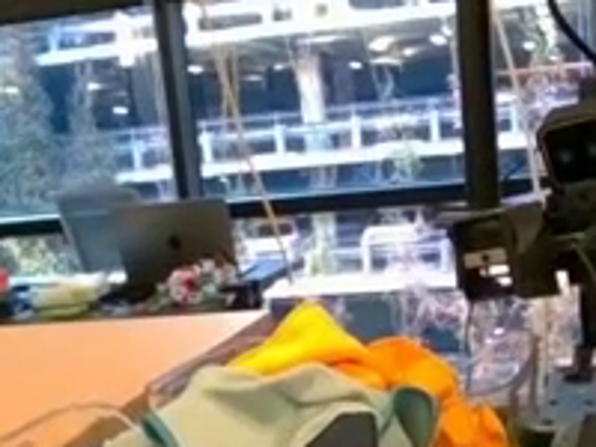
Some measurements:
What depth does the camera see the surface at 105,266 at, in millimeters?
3076 mm
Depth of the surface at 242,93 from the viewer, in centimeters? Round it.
361 cm
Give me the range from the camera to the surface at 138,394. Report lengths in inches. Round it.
39 in
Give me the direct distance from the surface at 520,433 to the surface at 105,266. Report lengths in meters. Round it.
2.45 m
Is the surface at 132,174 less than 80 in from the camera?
No
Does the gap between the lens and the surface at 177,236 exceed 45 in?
Yes
